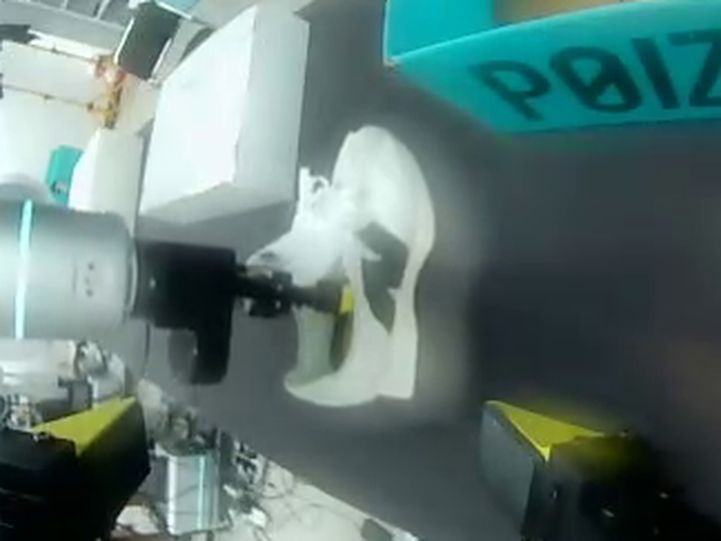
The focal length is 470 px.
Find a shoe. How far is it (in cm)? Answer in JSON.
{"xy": [381, 176], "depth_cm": 45.2}
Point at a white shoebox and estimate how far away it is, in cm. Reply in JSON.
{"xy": [223, 156], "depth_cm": 62.0}
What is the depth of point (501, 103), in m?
0.338
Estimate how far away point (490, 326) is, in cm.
39.2
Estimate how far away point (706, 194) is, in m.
0.257
